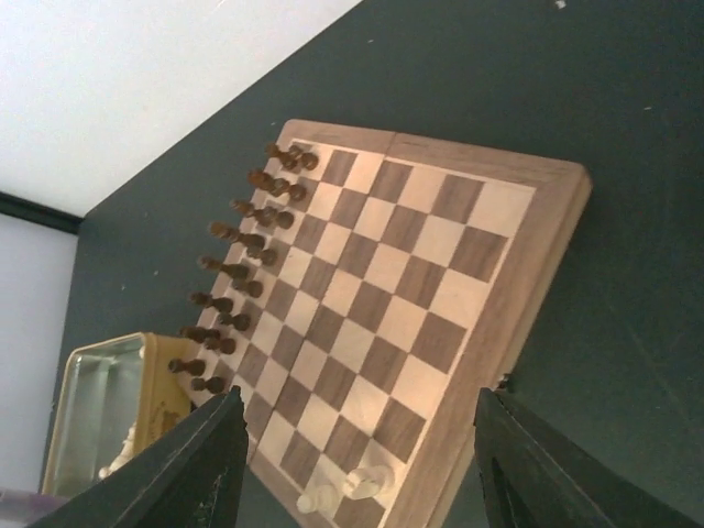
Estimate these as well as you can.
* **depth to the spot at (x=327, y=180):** 37.0 cm.
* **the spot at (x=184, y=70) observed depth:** 54.5 cm.
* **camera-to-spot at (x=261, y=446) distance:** 33.7 cm.
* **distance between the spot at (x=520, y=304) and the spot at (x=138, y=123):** 59.9 cm.
